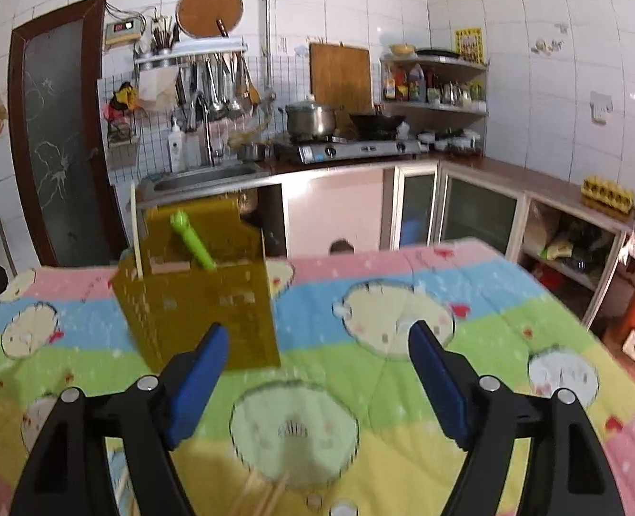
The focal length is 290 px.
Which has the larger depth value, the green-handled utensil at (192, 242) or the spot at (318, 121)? The spot at (318, 121).
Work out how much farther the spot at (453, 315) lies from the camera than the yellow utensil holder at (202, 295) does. 9.7 centimetres.
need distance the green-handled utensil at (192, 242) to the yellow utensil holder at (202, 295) 6.5 centimetres.
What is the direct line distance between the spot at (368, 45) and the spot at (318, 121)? 90.8 centimetres.
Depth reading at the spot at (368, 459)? 20.1 centimetres.
